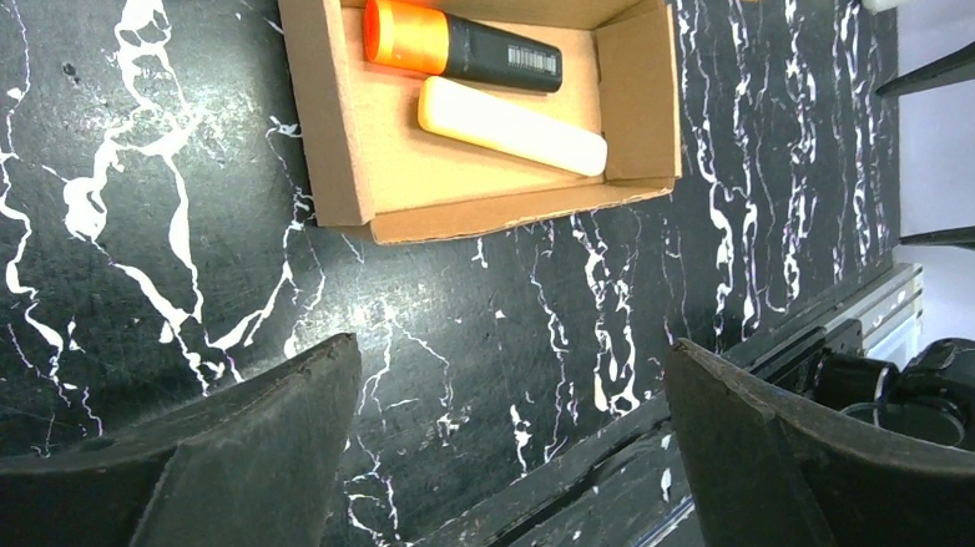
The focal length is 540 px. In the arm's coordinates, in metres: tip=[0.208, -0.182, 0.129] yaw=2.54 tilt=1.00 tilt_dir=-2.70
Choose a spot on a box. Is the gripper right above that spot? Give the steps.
Box: at (409, 183)
Where the gripper would land: (352, 309)
Gap right in the image ≈ 0.026 m
Gap up in the image ≈ 0.057 m
Image right, in the arm's axes = (cos(yaw), sin(yaw)) = (cos(2.54), sin(2.54)) = (-0.824, 0.566)
Image up, in the arm's axes = (-sin(yaw), cos(yaw)) = (-0.566, -0.824)
Move = gap right · image right + gap up · image up = 0.026 · (-0.824, 0.566) + 0.057 · (-0.566, -0.824) = (-0.054, -0.032) m
New position = tip + move = (0.208, -0.182) + (-0.054, -0.032) = (0.154, -0.214) m
Distance to move = √((-0.054)² + (-0.032)²) = 0.063 m
Lined up (within 0.02 m)? 0.063 ≥ 0.02, so no
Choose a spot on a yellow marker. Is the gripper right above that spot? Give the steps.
Yellow marker: at (464, 115)
Where the gripper would land: (352, 309)
Gap right in the image ≈ 0.044 m
Gap up in the image ≈ 0.087 m
Image right, in the arm's axes = (cos(yaw), sin(yaw)) = (cos(2.54), sin(2.54)) = (-0.824, 0.566)
Image up, in the arm's axes = (-sin(yaw), cos(yaw)) = (-0.566, -0.824)
Move = gap right · image right + gap up · image up = 0.044 · (-0.824, 0.566) + 0.087 · (-0.566, -0.824) = (-0.085, -0.047) m
New position = tip + move = (0.208, -0.182) + (-0.085, -0.047) = (0.123, -0.229) m
Distance to move = √((-0.085)² + (-0.047)²) = 0.097 m
Lined up (within 0.02 m)? 0.097 ≥ 0.02, so no
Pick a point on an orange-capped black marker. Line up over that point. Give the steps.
Orange-capped black marker: at (420, 40)
Where the gripper would land: (352, 309)
Gap right in the image ≈ 0.022 m
Gap up in the image ≈ 0.116 m
Image right, in the arm's axes = (cos(yaw), sin(yaw)) = (cos(2.54), sin(2.54)) = (-0.824, 0.566)
Image up, in the arm's axes = (-sin(yaw), cos(yaw)) = (-0.566, -0.824)
Move = gap right · image right + gap up · image up = 0.022 · (-0.824, 0.566) + 0.116 · (-0.566, -0.824) = (-0.084, -0.083) m
New position = tip + move = (0.208, -0.182) + (-0.084, -0.083) = (0.124, -0.265) m
Distance to move = √((-0.084)² + (-0.083)²) = 0.118 m
Already lined up (within 0.02 m)? 0.118 ≥ 0.02, so no
